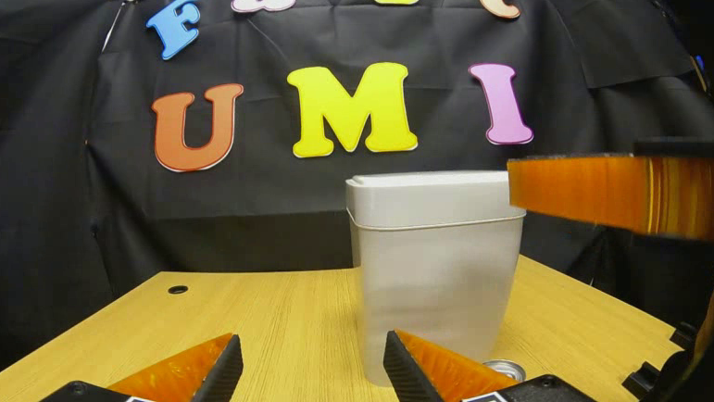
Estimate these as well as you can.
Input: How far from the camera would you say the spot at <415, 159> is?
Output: Its depth is about 719mm.
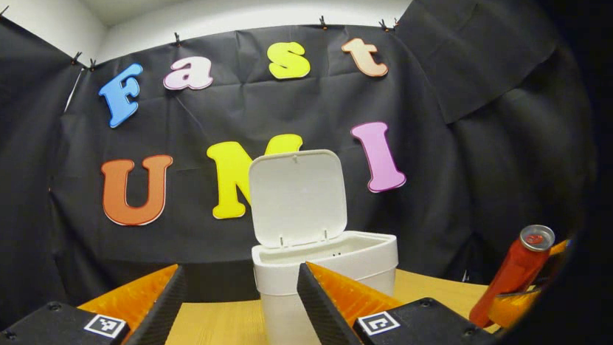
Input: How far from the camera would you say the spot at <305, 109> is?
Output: Its depth is about 893mm.
